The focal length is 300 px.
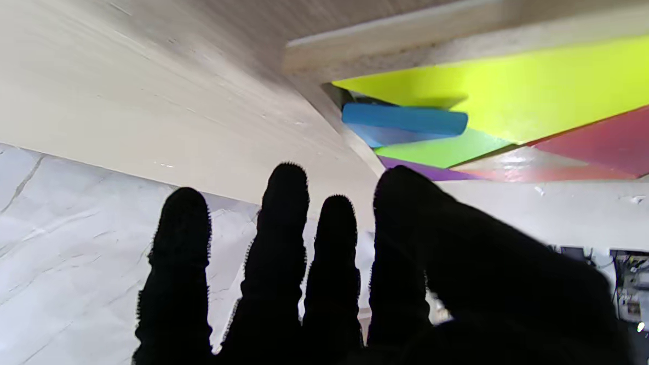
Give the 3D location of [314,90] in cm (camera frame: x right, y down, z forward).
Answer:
(-0.4, -3.4, 11.1)

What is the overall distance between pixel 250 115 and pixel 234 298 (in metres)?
0.501

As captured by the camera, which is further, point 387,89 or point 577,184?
point 577,184

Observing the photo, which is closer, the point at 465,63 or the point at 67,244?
the point at 465,63

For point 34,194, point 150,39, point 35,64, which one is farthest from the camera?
point 34,194

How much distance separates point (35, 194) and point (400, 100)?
42.1 cm

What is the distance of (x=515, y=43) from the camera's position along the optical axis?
0.076 m

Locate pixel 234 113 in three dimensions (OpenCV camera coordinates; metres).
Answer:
(-0.050, -0.038, 0.165)

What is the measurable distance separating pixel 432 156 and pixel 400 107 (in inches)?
2.29

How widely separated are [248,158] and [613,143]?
0.223m

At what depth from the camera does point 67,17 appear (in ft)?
0.323

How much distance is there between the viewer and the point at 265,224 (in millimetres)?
102

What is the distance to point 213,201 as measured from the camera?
0.533 meters

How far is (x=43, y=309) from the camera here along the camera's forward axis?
33.4 centimetres

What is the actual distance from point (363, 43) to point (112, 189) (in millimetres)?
428

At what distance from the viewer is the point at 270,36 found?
0.101 meters

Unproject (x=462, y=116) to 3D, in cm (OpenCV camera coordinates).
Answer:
(4.8, -2.3, 10.5)

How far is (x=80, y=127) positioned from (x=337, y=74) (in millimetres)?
207

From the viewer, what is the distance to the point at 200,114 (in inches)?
6.65

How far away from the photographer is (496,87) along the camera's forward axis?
0.095 meters

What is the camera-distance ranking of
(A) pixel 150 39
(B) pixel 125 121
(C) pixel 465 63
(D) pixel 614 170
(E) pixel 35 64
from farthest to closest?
(B) pixel 125 121, (D) pixel 614 170, (E) pixel 35 64, (A) pixel 150 39, (C) pixel 465 63

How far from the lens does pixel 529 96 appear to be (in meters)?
0.098
